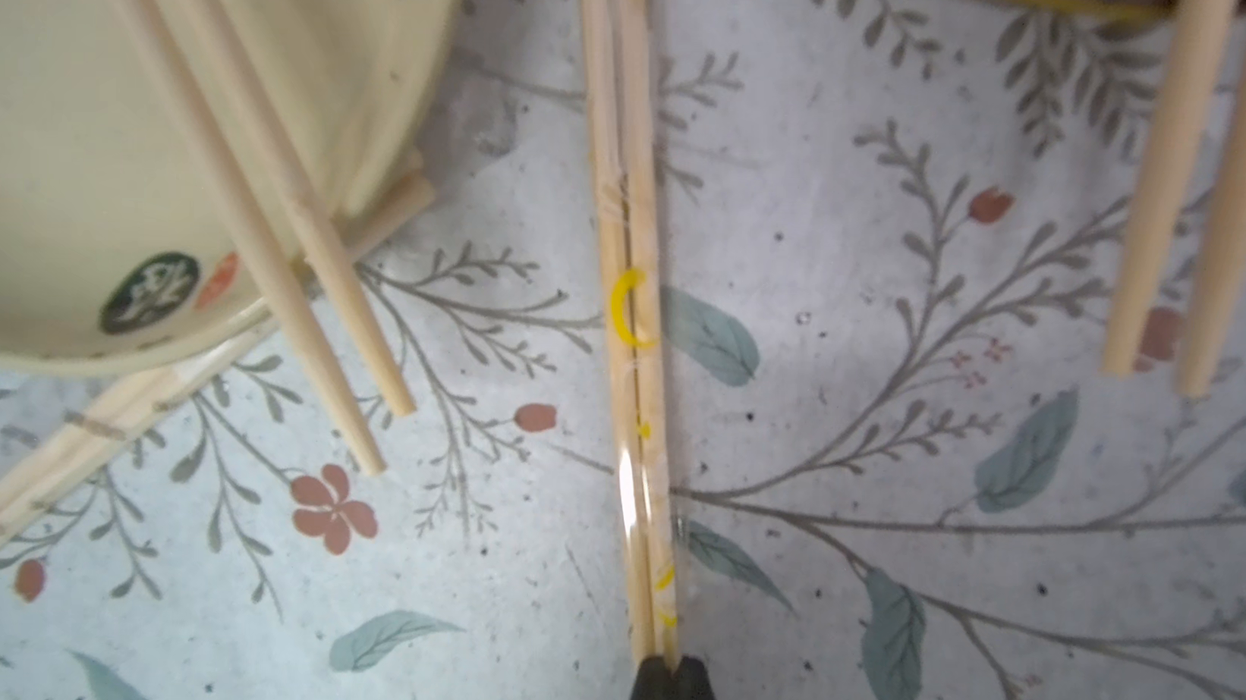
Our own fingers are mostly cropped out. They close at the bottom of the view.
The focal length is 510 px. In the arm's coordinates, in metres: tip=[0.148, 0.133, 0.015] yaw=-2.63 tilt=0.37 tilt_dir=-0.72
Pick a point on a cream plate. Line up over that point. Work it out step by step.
Cream plate: pixel (99, 282)
Spot straight below the gripper: (680, 665)
Gap right in the image ≈ -0.107 m
Gap up in the image ≈ 0.071 m
Image right, in the arm's axes = (cos(yaw), sin(yaw)) = (cos(-2.63), sin(-2.63)) = (-0.872, -0.490)
Image up, in the arm's axes = (-sin(yaw), cos(yaw)) = (0.490, -0.872)
Move = gap right × image right + gap up × image up = -0.107 × (-0.872, -0.490) + 0.071 × (0.490, -0.872) = (0.128, -0.009) m
New position = tip + move = (0.148, 0.133) + (0.128, -0.009) = (0.276, 0.124) m
Length of the move = √(0.128² + (-0.009)²) = 0.128 m
Lined up before the move (within 0.02 m)? 0.128 ≥ 0.02, so no
